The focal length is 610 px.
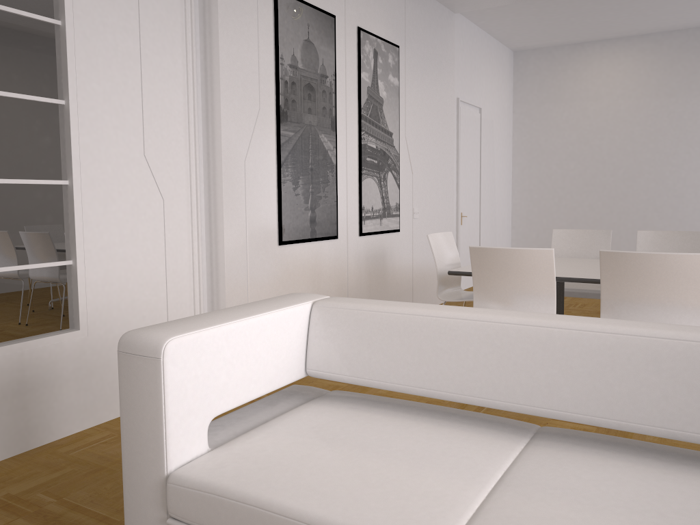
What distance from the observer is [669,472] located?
1.48m

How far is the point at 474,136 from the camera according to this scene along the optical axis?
319 inches

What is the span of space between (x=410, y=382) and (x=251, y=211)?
2.44 metres

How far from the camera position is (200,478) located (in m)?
1.50

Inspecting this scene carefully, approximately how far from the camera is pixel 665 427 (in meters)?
1.50

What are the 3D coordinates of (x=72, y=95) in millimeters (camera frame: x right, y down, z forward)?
(-1406, -783, 3073)

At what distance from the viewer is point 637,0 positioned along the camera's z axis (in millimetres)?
7126

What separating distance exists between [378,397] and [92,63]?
7.65 ft

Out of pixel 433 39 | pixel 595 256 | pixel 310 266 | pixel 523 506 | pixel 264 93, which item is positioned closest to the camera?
pixel 523 506

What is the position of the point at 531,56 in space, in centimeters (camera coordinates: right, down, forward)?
(283, -301, 945)

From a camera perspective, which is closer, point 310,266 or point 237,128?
point 237,128

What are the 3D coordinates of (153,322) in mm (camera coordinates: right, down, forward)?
(-1157, 431, 3567)

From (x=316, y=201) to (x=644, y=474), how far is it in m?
3.47

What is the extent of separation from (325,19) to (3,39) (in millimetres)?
2488

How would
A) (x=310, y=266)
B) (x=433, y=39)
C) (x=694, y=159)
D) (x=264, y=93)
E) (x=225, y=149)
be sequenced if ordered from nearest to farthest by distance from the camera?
(x=225, y=149) → (x=264, y=93) → (x=310, y=266) → (x=433, y=39) → (x=694, y=159)

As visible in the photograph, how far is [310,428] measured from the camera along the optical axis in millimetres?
1797

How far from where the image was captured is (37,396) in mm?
2966

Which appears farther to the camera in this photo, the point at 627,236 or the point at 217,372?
the point at 627,236

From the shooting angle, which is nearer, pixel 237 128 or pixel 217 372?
pixel 217 372

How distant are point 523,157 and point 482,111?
1.56 metres

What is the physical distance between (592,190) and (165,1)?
7.34 meters

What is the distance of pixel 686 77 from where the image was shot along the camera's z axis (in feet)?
27.6

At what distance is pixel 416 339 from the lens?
6.09ft
